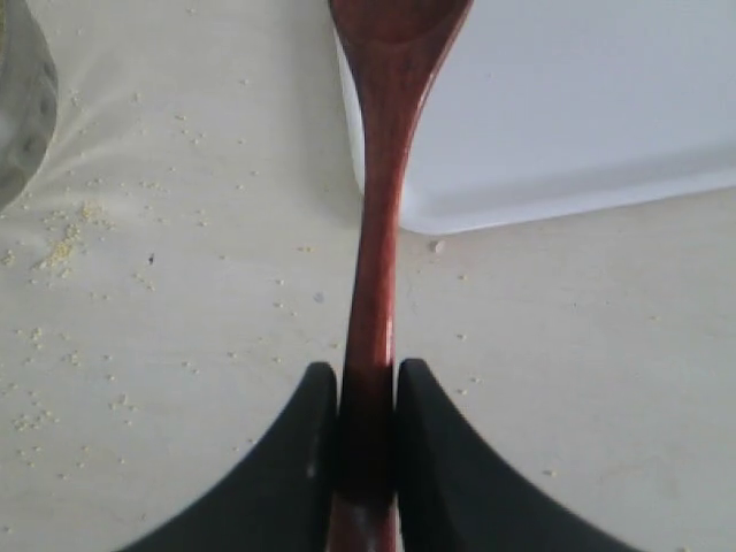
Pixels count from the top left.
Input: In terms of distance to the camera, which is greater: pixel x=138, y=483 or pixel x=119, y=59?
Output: Pixel x=119, y=59.
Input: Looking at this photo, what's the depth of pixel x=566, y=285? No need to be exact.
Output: Approximately 22 centimetres.
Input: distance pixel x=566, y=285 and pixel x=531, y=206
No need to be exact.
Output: Approximately 3 centimetres.
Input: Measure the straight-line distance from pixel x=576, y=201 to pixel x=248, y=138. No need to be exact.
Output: Approximately 14 centimetres.
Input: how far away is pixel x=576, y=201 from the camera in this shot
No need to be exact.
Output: Approximately 22 centimetres.
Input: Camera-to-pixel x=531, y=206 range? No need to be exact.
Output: Approximately 23 centimetres.
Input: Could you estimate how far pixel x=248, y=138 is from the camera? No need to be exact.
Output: Approximately 26 centimetres.
